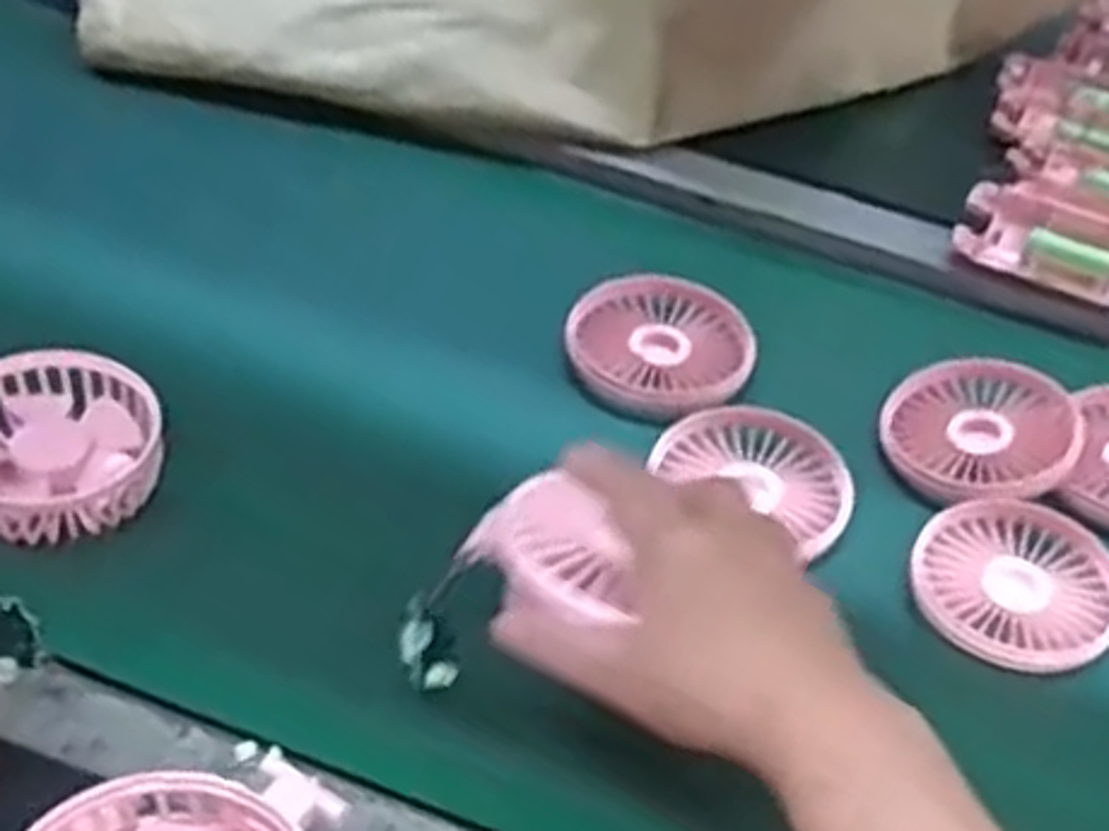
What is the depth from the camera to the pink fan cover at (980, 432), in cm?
69.5
